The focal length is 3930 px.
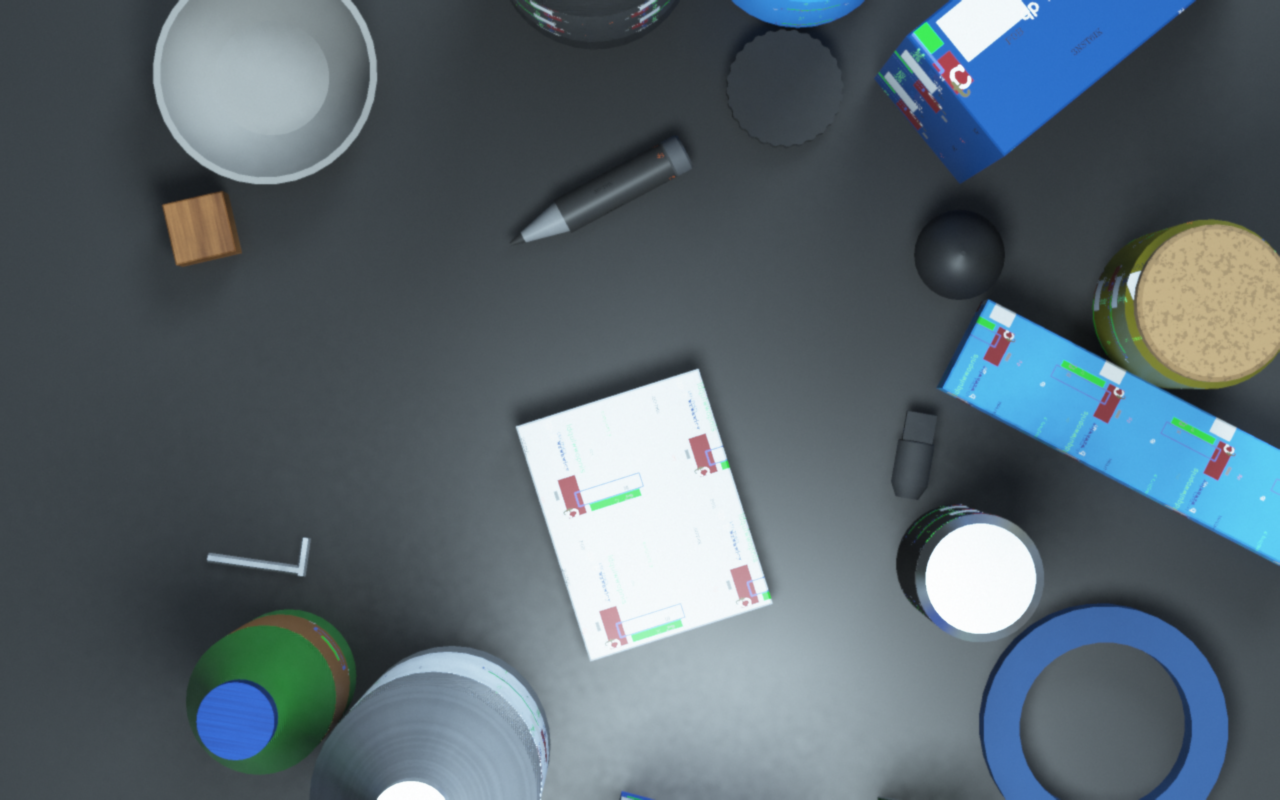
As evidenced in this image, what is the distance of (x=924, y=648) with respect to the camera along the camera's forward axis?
5.745 ft

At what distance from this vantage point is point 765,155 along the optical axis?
175.0 centimetres

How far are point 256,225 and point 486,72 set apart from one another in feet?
0.404

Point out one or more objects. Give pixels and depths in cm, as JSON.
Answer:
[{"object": "plug", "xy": [914, 456], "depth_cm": 173.5}, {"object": "marker", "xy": [610, 191], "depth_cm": 173.3}]

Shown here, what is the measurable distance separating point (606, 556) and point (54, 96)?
32.0 cm

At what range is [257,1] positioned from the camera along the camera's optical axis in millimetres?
1739

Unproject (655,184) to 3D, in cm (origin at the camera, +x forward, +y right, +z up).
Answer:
(173.7, 0.7, 9.5)

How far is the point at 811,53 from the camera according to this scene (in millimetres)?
1737

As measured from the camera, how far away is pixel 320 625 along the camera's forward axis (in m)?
1.719

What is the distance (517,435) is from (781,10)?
0.746ft

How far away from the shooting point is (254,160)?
1734mm

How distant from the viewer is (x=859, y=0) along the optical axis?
170.5cm

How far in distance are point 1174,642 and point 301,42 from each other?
0.468m

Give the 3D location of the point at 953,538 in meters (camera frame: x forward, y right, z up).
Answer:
(1.617, 0.129, -0.057)

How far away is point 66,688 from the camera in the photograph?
5.745 ft
